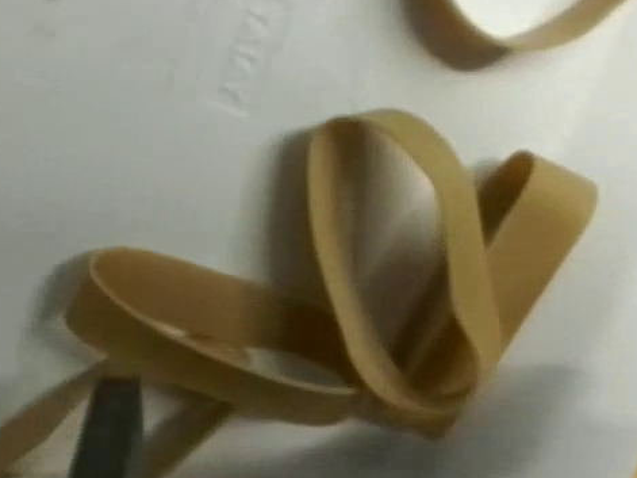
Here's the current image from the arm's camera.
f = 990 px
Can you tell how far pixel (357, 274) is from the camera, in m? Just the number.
0.186
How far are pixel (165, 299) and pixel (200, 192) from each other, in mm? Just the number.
20
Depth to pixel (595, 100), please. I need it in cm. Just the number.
18.1
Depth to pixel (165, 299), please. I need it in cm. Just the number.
17.9
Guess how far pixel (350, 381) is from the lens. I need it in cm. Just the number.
18.2
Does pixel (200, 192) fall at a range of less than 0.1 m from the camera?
No.
